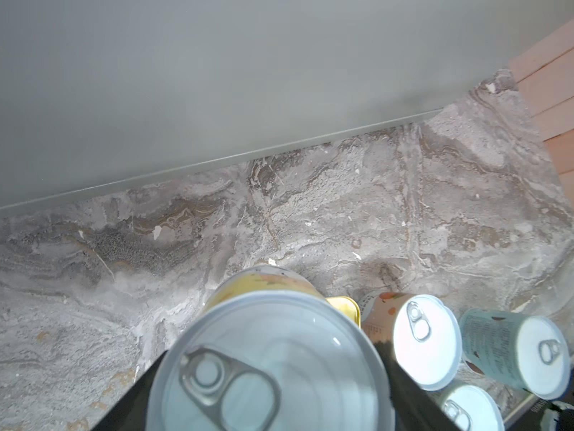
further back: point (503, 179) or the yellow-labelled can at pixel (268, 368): Point (503, 179).
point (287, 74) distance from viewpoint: 15.7 centimeters.
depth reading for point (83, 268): 19.8 centimeters.
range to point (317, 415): 8.0 centimeters.
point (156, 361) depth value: 8.2 centimeters.
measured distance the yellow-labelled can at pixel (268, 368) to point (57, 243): 22.8 centimeters.
